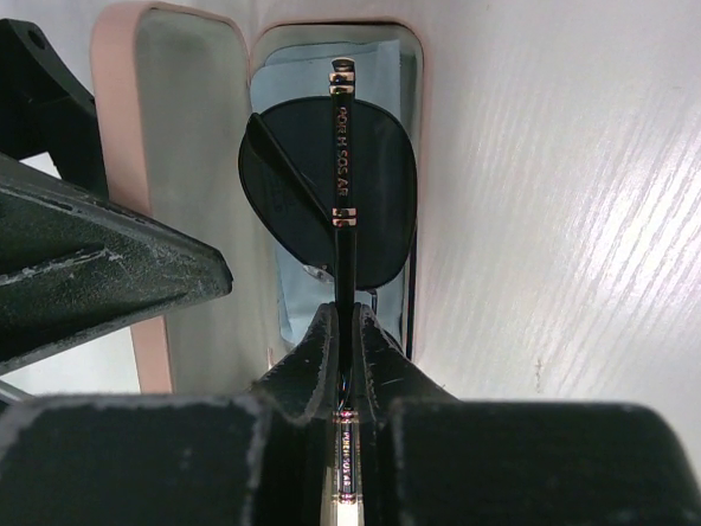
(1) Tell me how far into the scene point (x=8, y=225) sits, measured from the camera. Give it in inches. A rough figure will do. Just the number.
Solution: 5
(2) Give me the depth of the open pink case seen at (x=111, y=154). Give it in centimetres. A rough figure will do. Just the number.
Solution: 14
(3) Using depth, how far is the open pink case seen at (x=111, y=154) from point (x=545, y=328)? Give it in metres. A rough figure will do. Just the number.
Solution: 0.18
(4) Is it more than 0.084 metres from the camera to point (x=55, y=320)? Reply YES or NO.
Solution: YES
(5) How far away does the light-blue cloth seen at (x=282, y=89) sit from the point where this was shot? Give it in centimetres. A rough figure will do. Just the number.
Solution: 20
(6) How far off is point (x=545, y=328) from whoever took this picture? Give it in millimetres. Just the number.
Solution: 201
